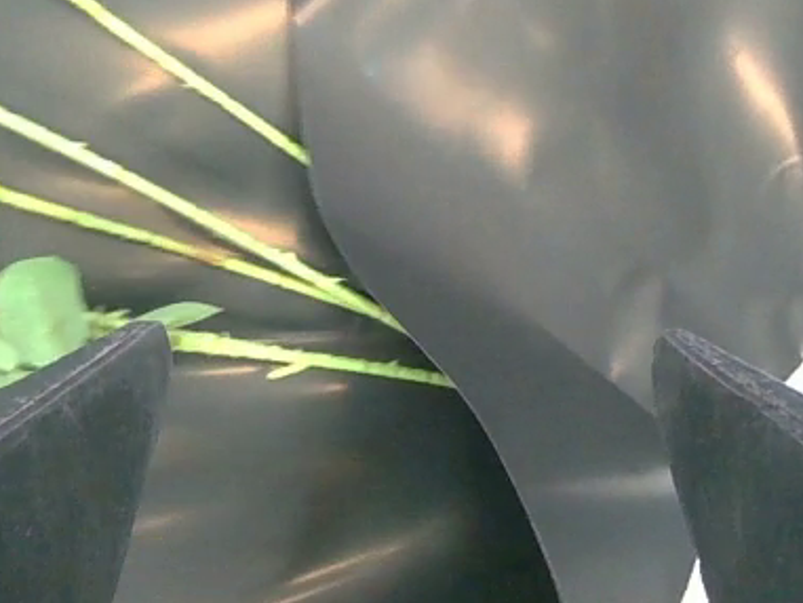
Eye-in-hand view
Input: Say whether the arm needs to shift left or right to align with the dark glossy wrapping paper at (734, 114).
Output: Right
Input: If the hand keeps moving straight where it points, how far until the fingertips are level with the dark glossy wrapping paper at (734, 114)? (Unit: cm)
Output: Approx. 19.7 cm
